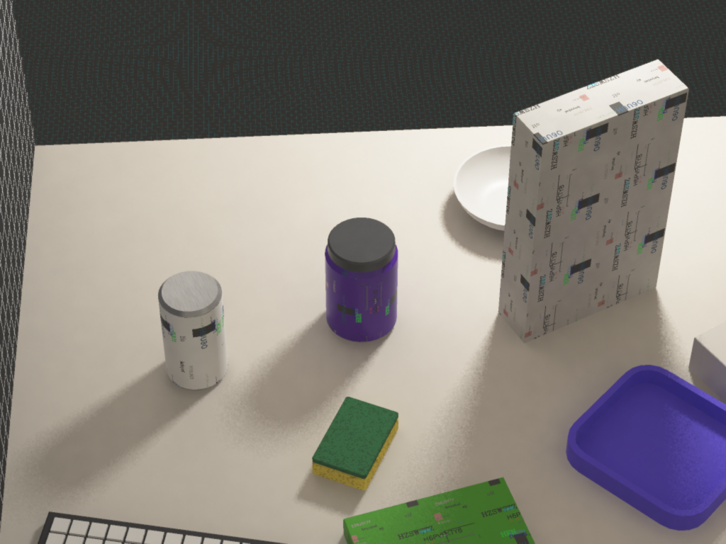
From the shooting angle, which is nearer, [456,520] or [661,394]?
[456,520]

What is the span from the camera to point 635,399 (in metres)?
1.949

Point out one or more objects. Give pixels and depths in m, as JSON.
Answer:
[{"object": "box", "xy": [589, 198], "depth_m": 1.896}, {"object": "jar", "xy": [361, 279], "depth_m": 1.932}]

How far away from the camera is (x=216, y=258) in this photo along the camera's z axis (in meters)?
2.100

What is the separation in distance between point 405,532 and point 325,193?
518 mm

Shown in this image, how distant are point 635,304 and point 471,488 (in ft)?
1.110

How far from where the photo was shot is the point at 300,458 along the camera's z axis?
1897mm

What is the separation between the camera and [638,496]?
1837mm

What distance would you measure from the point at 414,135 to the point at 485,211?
0.524ft

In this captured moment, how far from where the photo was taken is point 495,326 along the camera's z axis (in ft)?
6.647

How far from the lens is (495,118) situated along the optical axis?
354.7 cm

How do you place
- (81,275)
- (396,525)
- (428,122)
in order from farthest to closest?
(428,122) > (81,275) > (396,525)

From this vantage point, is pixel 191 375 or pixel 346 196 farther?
pixel 346 196

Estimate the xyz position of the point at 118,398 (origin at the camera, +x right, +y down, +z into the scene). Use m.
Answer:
(-0.260, 0.134, 1.954)

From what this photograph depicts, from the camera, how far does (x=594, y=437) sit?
191.3 centimetres

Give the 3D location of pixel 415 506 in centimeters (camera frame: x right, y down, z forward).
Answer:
(5.2, 23.2, 182.4)

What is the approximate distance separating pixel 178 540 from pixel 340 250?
0.352 meters

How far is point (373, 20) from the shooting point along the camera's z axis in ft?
12.342
